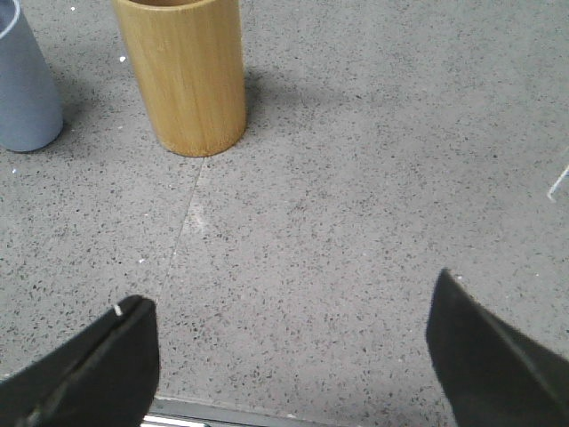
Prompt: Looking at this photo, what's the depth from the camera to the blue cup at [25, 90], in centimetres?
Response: I'd say 32.0 cm.

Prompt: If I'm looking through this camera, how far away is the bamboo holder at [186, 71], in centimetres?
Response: Depth: 29.0 cm.

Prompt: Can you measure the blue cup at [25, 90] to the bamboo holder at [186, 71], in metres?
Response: Looks like 0.126 m.

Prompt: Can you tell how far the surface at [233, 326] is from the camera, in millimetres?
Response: That's 281 mm.

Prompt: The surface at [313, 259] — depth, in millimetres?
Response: About 308 mm from the camera.

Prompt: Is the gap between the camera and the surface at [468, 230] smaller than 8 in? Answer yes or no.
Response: no

